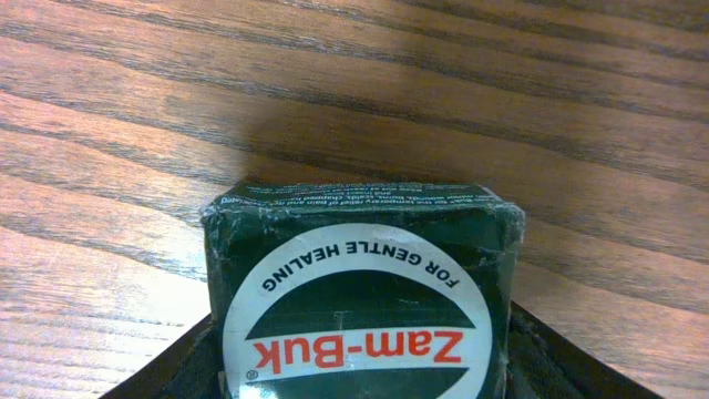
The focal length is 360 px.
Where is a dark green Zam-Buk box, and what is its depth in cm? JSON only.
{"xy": [360, 269], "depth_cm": 7.0}
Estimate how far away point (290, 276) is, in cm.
7.0
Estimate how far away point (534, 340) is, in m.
0.068
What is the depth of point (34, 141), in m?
0.090
